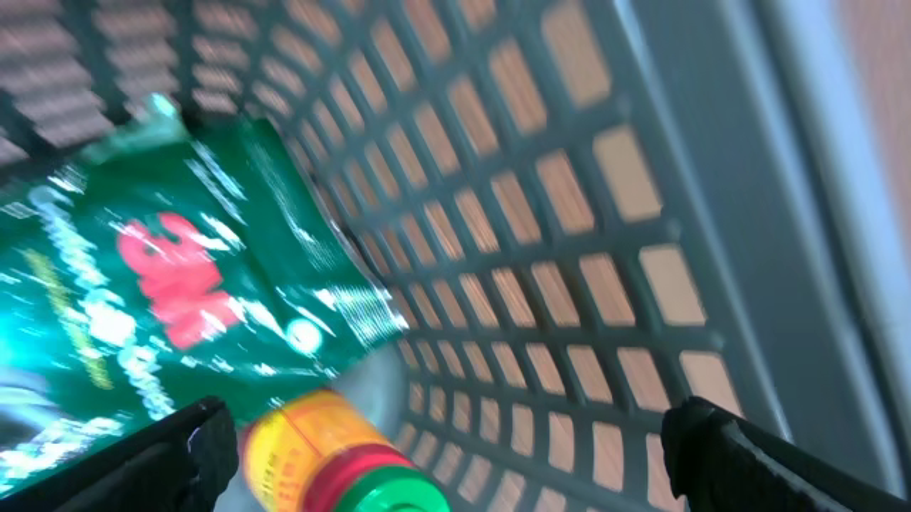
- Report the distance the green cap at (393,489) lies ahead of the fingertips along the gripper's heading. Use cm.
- That'd be 2.7cm.
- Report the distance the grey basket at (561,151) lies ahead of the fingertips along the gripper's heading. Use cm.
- That'd be 6.5cm.
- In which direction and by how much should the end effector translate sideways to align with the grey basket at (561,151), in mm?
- From here, 32mm right.
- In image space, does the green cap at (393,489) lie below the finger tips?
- Yes.
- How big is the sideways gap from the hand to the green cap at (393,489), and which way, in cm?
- Close to 1.9cm left.
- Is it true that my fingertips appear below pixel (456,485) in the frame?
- No.
